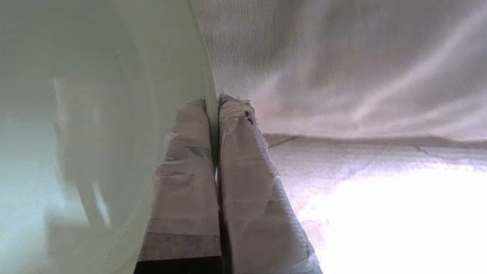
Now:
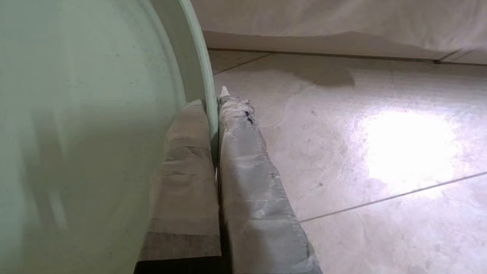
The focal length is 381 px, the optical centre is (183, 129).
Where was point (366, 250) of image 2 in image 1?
out of view
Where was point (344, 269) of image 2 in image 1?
out of view
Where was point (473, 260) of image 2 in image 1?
out of view
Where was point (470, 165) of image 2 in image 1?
out of view
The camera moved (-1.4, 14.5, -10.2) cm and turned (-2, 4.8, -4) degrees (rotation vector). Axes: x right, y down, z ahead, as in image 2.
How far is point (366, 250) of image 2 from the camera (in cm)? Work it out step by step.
In image 1: out of view, so can't triangulate
Depth ≈ 68.2 cm
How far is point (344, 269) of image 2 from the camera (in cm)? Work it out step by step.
In image 1: out of view, so can't triangulate
Depth ≈ 68.9 cm
